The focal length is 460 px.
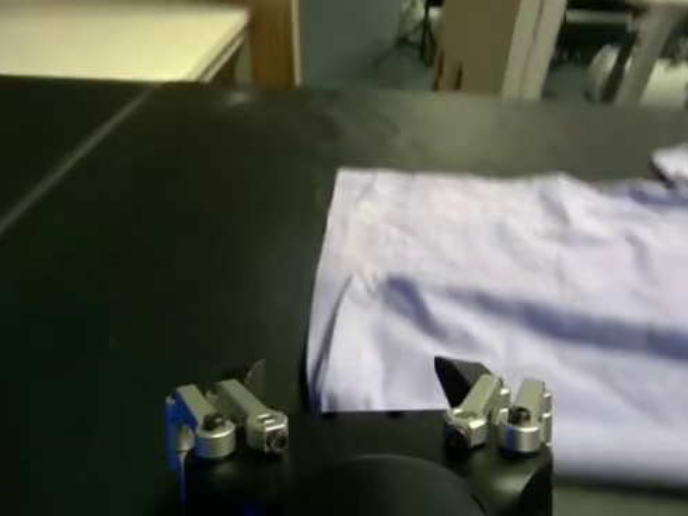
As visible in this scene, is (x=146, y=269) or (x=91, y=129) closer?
(x=146, y=269)

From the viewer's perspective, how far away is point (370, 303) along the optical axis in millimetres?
310

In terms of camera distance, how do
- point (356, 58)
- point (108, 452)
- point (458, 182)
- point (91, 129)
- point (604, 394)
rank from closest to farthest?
point (108, 452), point (604, 394), point (458, 182), point (91, 129), point (356, 58)

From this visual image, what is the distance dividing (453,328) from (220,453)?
0.605ft

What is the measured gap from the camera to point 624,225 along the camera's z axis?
0.403 m

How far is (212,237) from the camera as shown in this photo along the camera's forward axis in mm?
376

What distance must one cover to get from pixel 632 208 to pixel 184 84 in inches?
22.29

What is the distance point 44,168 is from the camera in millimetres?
453

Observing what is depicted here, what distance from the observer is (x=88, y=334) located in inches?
11.58

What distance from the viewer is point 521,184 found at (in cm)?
45.3

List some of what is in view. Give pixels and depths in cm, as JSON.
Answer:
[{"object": "shirt", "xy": [558, 296], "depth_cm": 32.0}]

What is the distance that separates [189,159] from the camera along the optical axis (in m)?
0.476

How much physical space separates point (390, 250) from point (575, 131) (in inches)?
13.53

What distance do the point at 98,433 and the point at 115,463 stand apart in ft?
0.072

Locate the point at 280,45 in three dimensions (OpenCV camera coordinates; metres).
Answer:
(-0.150, -0.503, 1.084)

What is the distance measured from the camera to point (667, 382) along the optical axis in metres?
0.278

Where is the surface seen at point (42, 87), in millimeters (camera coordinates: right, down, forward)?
(-415, -234, 619)

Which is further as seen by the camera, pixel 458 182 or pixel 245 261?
pixel 458 182
